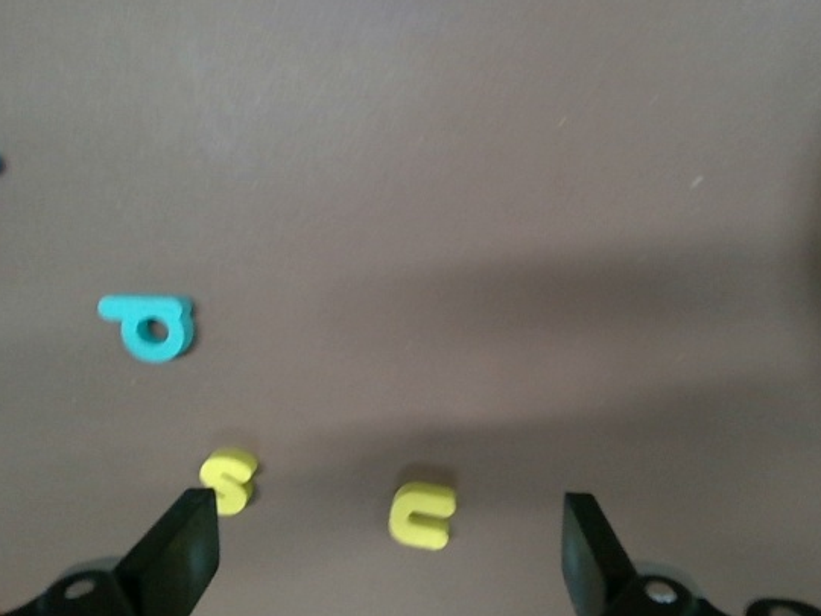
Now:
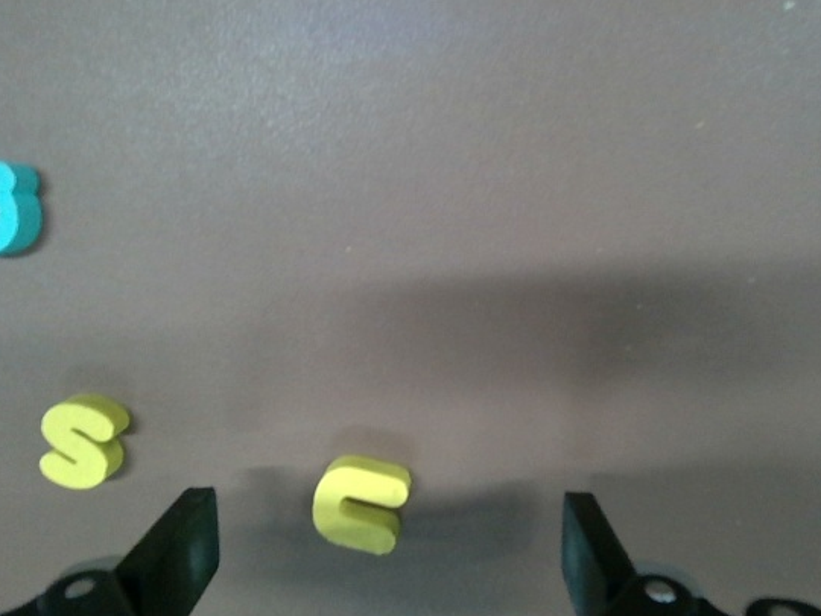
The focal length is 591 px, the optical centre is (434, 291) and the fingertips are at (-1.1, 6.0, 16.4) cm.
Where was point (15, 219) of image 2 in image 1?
[182, 336]
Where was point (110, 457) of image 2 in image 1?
[247, 491]
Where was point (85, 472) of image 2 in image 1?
[231, 502]
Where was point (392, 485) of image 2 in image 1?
[444, 502]
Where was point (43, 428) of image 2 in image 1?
[201, 474]
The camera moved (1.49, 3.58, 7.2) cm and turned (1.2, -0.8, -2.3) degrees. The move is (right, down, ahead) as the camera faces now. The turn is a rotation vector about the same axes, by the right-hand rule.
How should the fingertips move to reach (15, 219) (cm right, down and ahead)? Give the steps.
Same point in image 1: (182, 336)
Lens distortion: small
With the camera's turn undone = (182, 336) rotated by (-1.2, 0.8, 2.3) degrees = (189, 338)
Parallax in x = 189 − 15 = 174 px
Pixels from centre = 189 − 434 = -245 px
Depth = (focal length × move right − pixels from centre × move ahead) / parallax = (591 × 1.49 − (-245) × 7.2) / 174 = (880.59 − (-1764)) / 174 = 2644.59 / 174 = 15.2 cm
Right of the camera = (x − centre x) × depth / focal length = (15 − 434) × 15.2 / 591 = -10.8 cm
Down from the camera = (y − centre y) × depth / focal length = (219 − 291) × 15.2 / 591 = -1.9 cm
Offset = (right, down, depth) − fingertips = (-10.8, -1.9, 15.2) − (-1.1, 6.0, 16.4) = (-9.7, -7.9, -1.2) cm
Is that point where the fingertips would close? no
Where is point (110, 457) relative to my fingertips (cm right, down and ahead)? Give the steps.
Same point in image 1: (247, 491)
Lens distortion: small
With the camera's turn undone = (247, 491) rotated by (-1.2, 0.8, 2.3) degrees = (247, 496)
Parallax in x = 247 − 110 = 137 px
Pixels from centre = 247 − 434 = -187 px
Depth = (focal length × move right − pixels from centre × move ahead) / parallax = (591 × 1.49 − (-187) × 7.2) / 137 = (880.59 − (-1346.4)) / 137 = 2226.99 / 137 = 16.3 cm
Right of the camera = (x − centre x) × depth / focal length = (110 − 434) × 16.3 / 591 = -8.9 cm
Down from the camera = (y − centre y) × depth / focal length = (457 − 291) × 16.3 / 591 = 4.6 cm
Offset = (right, down, depth) − fingertips = (-8.9, 4.6, 16.3) − (-1.1, 6.0, 16.4) = (-7.8, -1.4, -0.1) cm
Is that point where the fingertips would close? no
